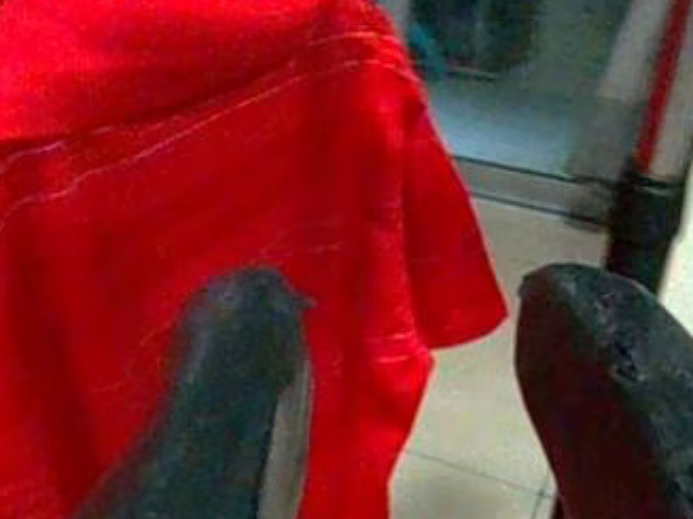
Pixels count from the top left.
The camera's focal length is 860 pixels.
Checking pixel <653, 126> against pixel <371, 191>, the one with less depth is pixel <653, 126>.
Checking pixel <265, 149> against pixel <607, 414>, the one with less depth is pixel <607, 414>.
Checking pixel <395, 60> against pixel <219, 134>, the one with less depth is pixel <219, 134>.
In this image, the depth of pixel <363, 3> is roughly 385 millimeters.
